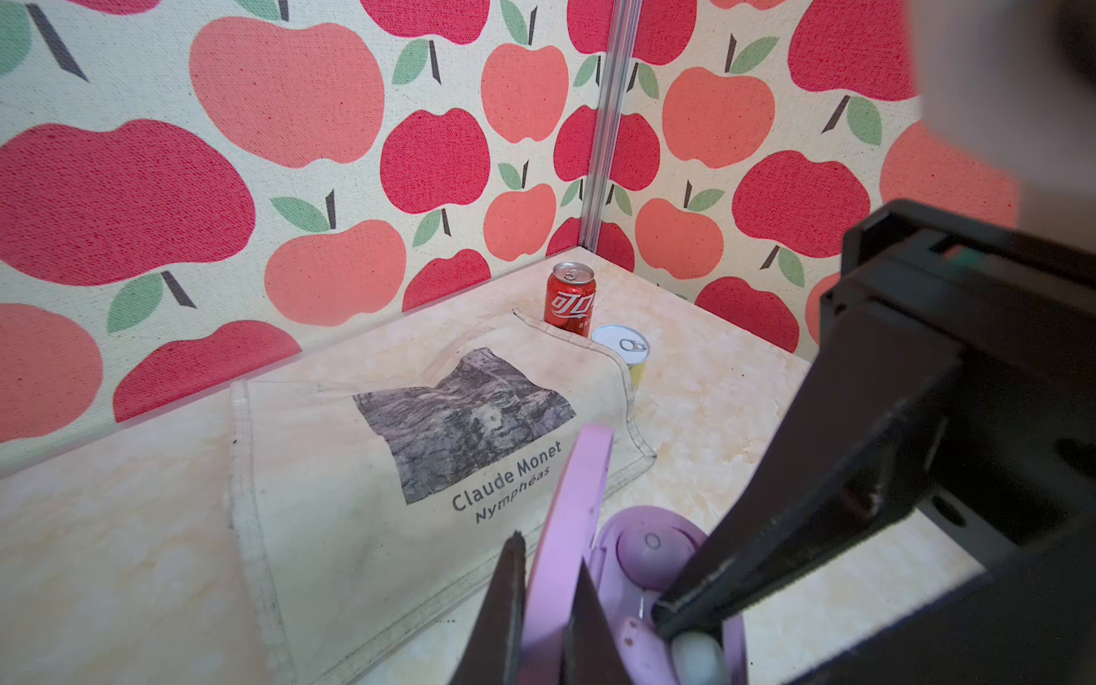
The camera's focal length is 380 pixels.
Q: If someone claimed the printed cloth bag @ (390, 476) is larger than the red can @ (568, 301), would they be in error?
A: no
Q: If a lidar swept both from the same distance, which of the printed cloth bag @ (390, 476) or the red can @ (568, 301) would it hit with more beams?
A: the printed cloth bag
